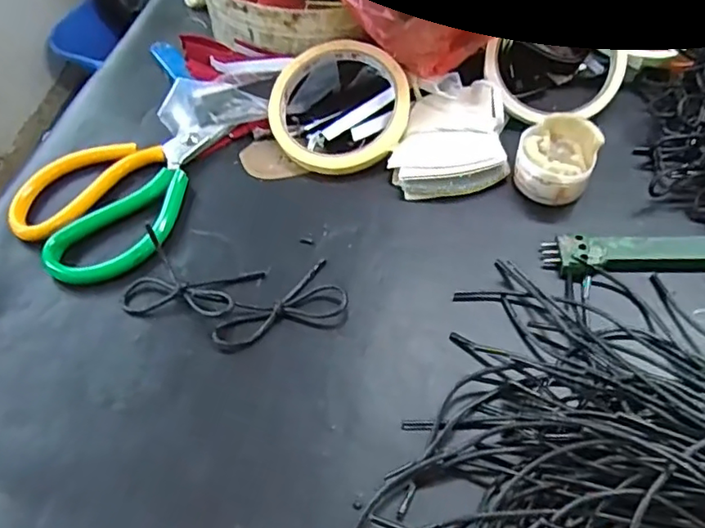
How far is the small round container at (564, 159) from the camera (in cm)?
35.1
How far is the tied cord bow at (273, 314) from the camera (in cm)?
32.2
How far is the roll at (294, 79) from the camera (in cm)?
39.0
